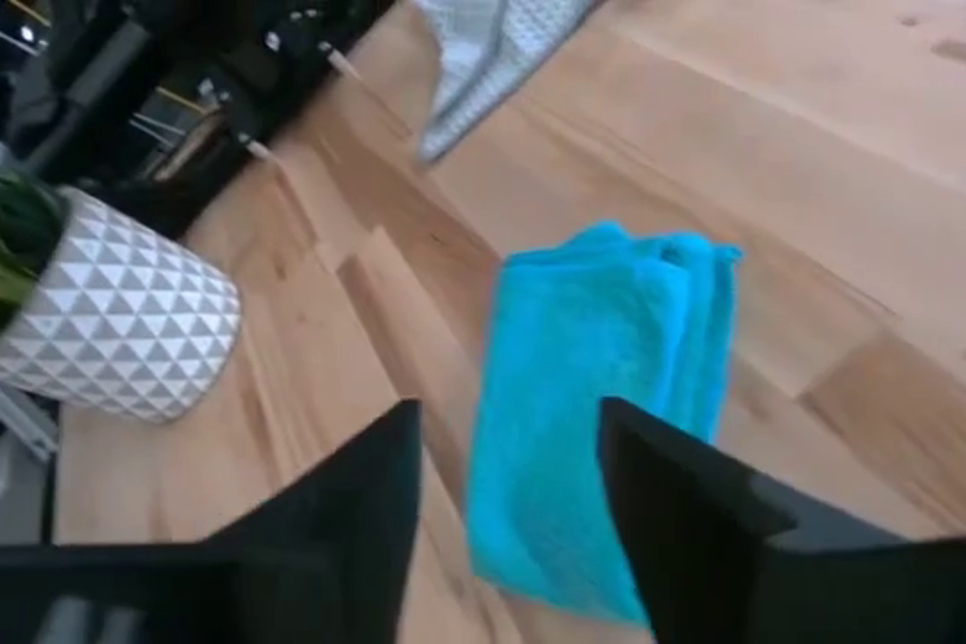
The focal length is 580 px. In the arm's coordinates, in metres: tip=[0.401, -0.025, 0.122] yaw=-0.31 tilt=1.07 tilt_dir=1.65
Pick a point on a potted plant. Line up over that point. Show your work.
Potted plant: pixel (76, 296)
Where the gripper would land: (706, 548)
Error right in the image: about -0.275 m
Error up in the image: about 0.146 m
Image right, in the arm's axes = (cos(yaw), sin(yaw)) = (cos(-0.31), sin(-0.31)) = (0.952, -0.305)
Image up, in the arm's axes = (-sin(yaw), cos(yaw)) = (0.305, 0.952)
Move = error right * image right + error up * image up = -0.275 * (0.952, -0.305) + 0.146 * (0.305, 0.952) = (-0.217, 0.223) m
Goal = tip + move = (0.401, -0.025) + (-0.217, 0.223) = (0.184, 0.198) m
Distance to move = sqrt((-0.217)^2 + 0.223^2) = 0.311 m
Lined up to begin with (within 0.02 m)? 0.311 >= 0.02, so no
